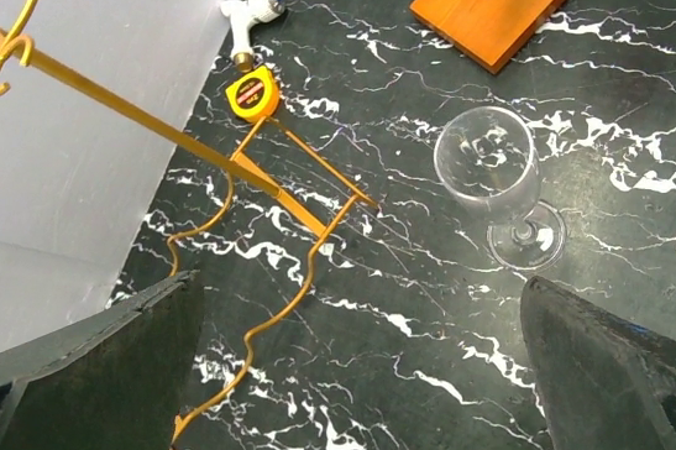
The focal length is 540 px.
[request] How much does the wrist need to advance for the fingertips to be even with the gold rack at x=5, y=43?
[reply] 156 millimeters
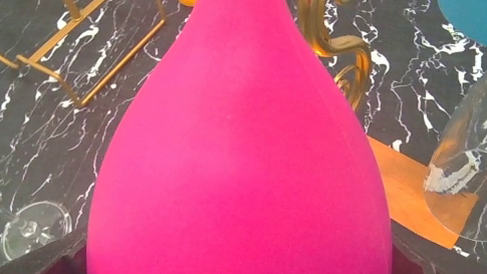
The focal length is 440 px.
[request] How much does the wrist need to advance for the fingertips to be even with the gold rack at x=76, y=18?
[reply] 350 millimeters
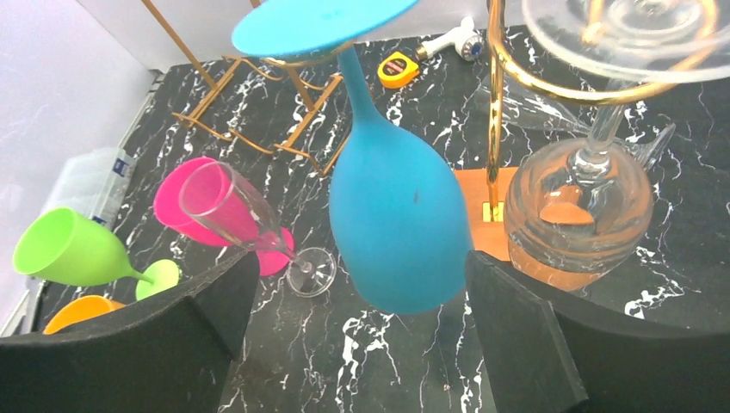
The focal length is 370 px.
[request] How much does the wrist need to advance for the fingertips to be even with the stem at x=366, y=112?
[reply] 54 millimeters
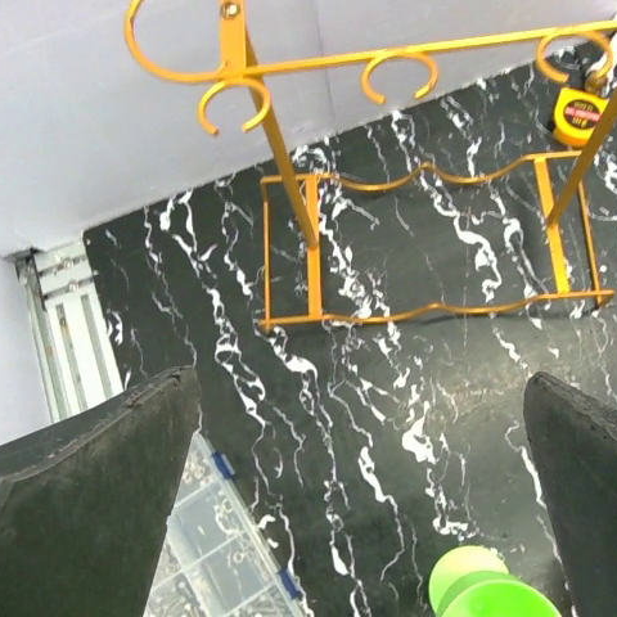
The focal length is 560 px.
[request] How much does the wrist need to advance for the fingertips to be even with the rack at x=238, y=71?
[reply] 168 millimeters
